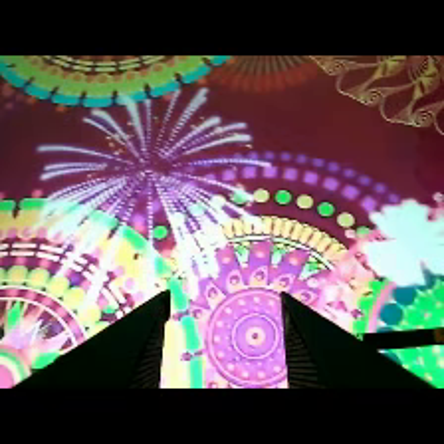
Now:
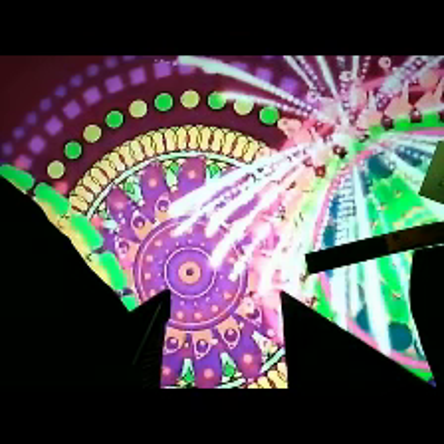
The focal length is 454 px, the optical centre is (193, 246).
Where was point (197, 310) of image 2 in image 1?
[260, 369]
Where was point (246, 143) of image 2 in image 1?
[320, 239]
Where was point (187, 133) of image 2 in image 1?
[271, 223]
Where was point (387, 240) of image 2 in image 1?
[437, 337]
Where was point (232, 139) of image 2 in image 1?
[308, 234]
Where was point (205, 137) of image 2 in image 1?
[286, 229]
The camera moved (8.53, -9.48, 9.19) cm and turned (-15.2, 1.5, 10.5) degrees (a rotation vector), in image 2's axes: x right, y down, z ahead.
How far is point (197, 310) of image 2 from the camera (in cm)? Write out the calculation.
In image 1: (260, 369)
Lens distortion: small
Without the rotation = (260, 369) rotated by (15.2, -1.5, -10.5) degrees = (256, 234)
Disparity in y = 234 - 310 = -76 px
Pixels from centre = 234 - 246 = -12 px
Depth = (focal length * move down - pixels from centre * move ahead) / disparity = (454 * (-9.48) - (-12) * 9.19) / (-76) = (-4303.92 - (-110.28)) / (-76) = -4193.64 / (-76) = 55.2 cm
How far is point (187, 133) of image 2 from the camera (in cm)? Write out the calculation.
In image 1: (271, 223)
Lens distortion: small
Without the rotation = (271, 223) rotated by (15.2, -1.5, -10.5) degrees = (246, 85)
Disparity in x = 246 - 187 = 59 px
Pixels from centre = 246 - 193 = 53 px
Depth = (focal length * move right - pixels from centre * move ahead) / disparity = (454 * 8.53 - 53 * 9.19) / 59 = (3872.62 - 487.07) / 59 = 3385.55 / 59 = 57.4 cm
